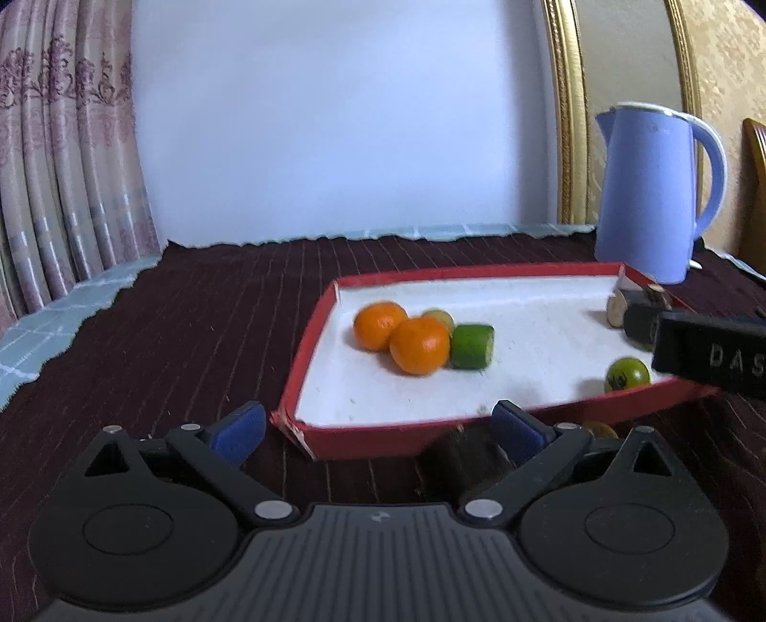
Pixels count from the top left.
The green cylinder at pixel (471, 346) measures 3.0 centimetres across.
In this image, the depth of the red tray at pixel (306, 354) is roughly 23.5 centimetres.
